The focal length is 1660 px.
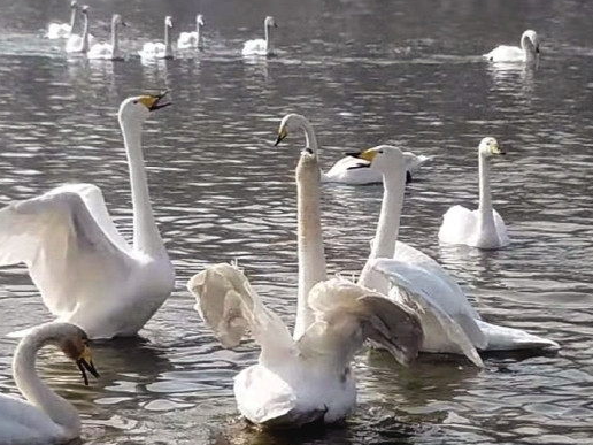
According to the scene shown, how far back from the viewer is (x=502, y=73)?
107 ft

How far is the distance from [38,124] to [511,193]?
8374mm

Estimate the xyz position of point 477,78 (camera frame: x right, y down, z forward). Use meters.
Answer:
(3.40, -2.70, 31.28)

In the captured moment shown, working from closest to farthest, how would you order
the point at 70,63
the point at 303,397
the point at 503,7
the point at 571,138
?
the point at 303,397
the point at 571,138
the point at 70,63
the point at 503,7

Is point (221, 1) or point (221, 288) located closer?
point (221, 288)

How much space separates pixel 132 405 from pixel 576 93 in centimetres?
1979

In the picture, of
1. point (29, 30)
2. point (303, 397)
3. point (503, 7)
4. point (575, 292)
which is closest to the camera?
point (303, 397)

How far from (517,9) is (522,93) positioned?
25394 millimetres

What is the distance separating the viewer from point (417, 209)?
57.1 ft

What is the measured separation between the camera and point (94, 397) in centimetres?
1004

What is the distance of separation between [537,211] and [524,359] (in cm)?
630

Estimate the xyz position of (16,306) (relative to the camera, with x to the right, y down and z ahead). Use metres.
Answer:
(-2.10, 0.63, 12.49)

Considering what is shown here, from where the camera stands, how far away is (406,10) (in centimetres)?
5158

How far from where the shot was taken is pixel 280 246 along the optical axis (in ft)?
48.4

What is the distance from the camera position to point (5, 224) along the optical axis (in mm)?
10663

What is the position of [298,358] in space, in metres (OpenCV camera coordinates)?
(0.01, 0.75, 9.20)

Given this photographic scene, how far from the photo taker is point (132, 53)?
3717 centimetres

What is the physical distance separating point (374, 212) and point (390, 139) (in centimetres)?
548

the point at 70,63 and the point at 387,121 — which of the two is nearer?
the point at 387,121

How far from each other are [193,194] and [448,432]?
876cm

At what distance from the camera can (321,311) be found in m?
9.15

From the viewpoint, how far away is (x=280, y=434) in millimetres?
9179
